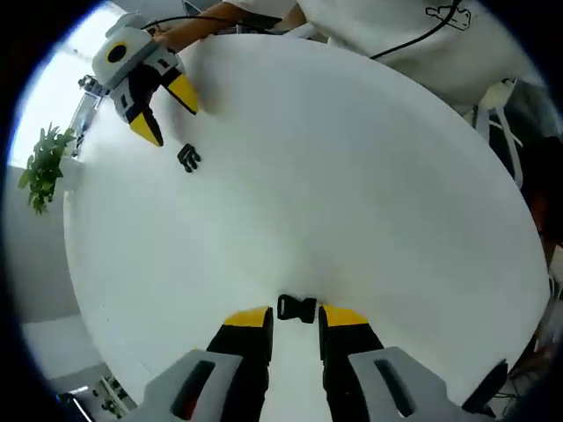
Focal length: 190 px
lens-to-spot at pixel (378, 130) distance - 127 mm
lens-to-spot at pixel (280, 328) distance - 138 mm
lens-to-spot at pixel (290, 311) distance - 132 mm
